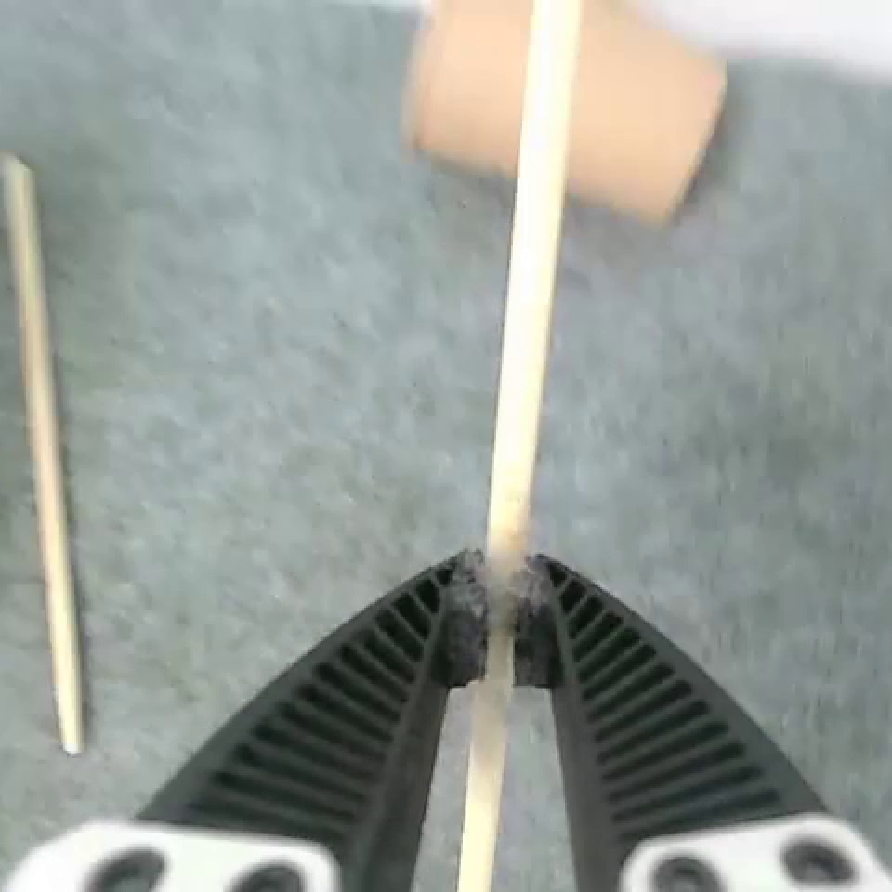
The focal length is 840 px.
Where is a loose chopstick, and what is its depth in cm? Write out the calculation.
Position in the image: (41, 448)
Endpoints: (16, 157), (76, 753)
Size in pixels = sqrt((76 - 16)^2 + (753 - 157)^2) = 599 px
True size: about 19.3 cm
Distance = focal length * true size / size in pixels = 840 * 19.3 / 599 = 27.1 cm
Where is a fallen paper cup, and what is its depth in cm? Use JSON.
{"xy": [634, 116], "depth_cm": 25.8}
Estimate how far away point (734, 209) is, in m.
0.284
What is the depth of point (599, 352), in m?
0.272
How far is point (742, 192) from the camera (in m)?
0.285
